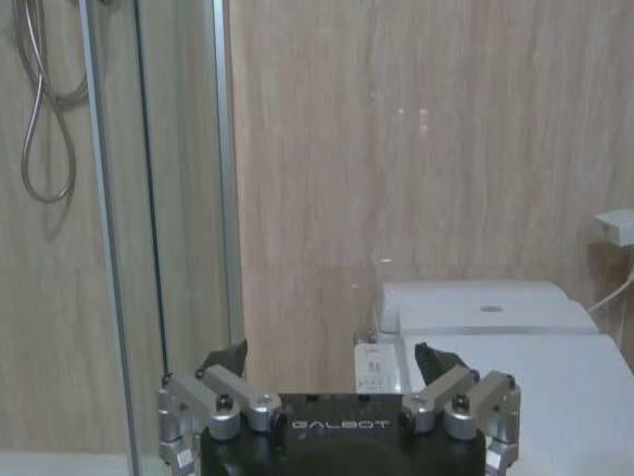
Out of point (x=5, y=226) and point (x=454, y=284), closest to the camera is point (x=454, y=284).
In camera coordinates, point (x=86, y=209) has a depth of 1025 millimeters.
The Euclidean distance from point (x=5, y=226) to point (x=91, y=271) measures 270 millimeters.
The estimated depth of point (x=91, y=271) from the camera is 1040 millimeters.
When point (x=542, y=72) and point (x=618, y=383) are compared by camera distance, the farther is point (x=542, y=72).
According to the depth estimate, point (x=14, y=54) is 998 millimeters from the camera.
